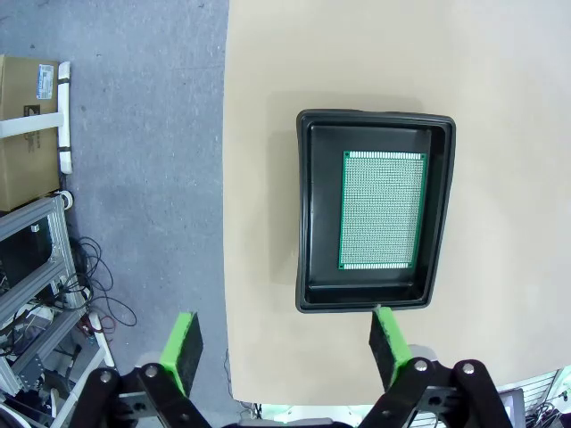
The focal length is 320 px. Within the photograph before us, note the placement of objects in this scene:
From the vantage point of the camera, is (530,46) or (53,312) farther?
(53,312)

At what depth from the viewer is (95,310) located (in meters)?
1.454

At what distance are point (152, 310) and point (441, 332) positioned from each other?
54.83 inches

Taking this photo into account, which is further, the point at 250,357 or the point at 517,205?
the point at 250,357

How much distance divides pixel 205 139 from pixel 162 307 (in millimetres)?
810

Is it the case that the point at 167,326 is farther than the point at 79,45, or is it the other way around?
the point at 167,326

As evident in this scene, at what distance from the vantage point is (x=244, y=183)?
0.300 metres

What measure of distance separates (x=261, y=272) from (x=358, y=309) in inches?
4.17

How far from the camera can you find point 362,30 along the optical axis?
0.248 meters

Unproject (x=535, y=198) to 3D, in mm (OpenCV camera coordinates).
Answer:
(289, -23, 292)

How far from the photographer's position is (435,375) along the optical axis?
0.319 feet

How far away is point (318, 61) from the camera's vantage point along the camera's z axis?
260 millimetres

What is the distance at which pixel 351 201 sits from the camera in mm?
300

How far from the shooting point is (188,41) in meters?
1.030

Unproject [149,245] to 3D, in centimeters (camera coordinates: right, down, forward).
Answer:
(-58.8, 11.8, 130.7)

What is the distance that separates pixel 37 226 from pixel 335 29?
4.455 ft

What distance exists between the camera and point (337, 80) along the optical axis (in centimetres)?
26.5

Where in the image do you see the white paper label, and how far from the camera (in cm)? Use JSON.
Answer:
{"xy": [40, 79], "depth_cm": 93.1}

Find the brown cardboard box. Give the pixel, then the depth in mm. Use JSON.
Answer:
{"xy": [26, 172], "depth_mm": 977}
